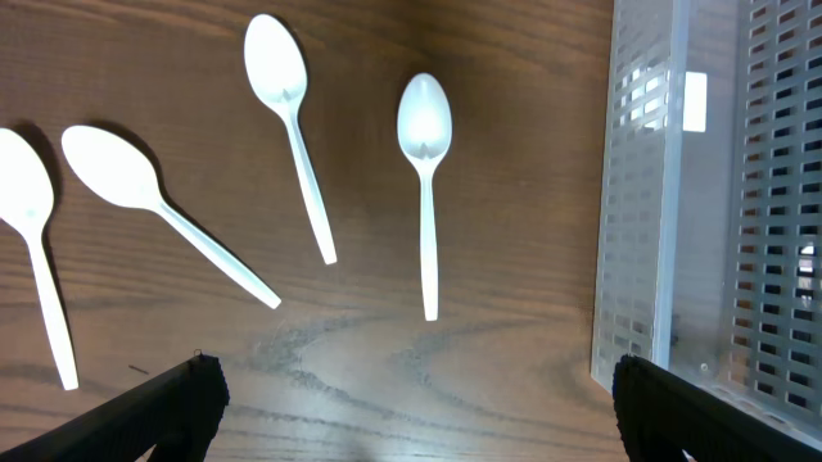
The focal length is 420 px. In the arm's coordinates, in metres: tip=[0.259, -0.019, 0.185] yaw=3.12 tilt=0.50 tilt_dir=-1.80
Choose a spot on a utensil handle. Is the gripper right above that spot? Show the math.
Utensil handle: pixel (226, 262)
Going straight down, the gripper lands at: (379, 289)
Error right in the image ≈ -0.103 m
Error up in the image ≈ 0.019 m
Image right, in the arm's axes = (cos(yaw), sin(yaw)) = (cos(3.12), sin(3.12)) = (-1.000, 0.022)
Image up, in the arm's axes = (-sin(yaw), cos(yaw)) = (-0.022, -1.000)
Move = error right × image right + error up × image up = -0.103 × (-1.000, 0.022) + 0.019 × (-0.022, -1.000) = (0.103, -0.021) m
Target = tip + move = (0.259, -0.019) + (0.103, -0.021) = (0.362, -0.040) m
Length of the move = √(0.103² + (-0.021)²) = 0.105 m
Lined up (within 0.02 m)? 0.105 ≥ 0.02, so no
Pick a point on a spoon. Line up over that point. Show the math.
Spoon: pixel (112, 167)
Going straight down, the gripper lands at: (379, 289)
Error right in the image ≈ -0.175 m
Error up in the image ≈ 0.080 m
Image right, in the arm's axes = (cos(yaw), sin(yaw)) = (cos(3.12), sin(3.12)) = (-1.000, 0.022)
Image up, in the arm's axes = (-sin(yaw), cos(yaw)) = (-0.022, -1.000)
Move = error right × image right + error up × image up = -0.175 × (-1.000, 0.022) + 0.080 × (-0.022, -1.000) = (0.173, -0.084) m
Target = tip + move = (0.259, -0.019) + (0.173, -0.084) = (0.432, -0.103) m
Length of the move = √(0.173² + (-0.084)²) = 0.192 m
Lined up before the move (within 0.02 m)? 0.192 ≥ 0.02, so no
